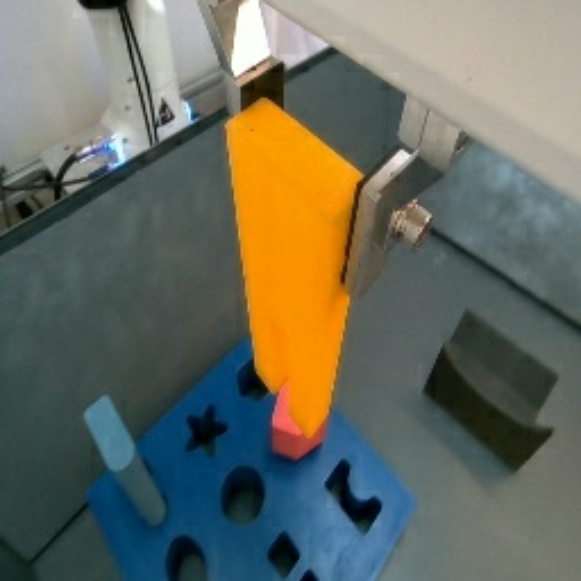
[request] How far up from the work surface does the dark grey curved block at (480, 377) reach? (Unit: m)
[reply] 0.065 m
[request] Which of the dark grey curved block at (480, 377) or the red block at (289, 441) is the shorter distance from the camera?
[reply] The red block
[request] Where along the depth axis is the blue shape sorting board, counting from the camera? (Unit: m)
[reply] 0.374 m
